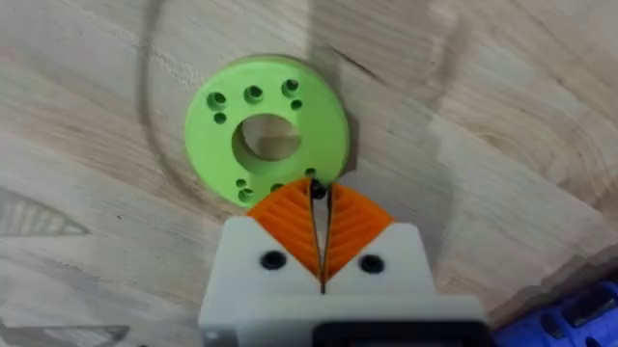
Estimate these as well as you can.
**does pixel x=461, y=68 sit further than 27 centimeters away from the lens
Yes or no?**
No

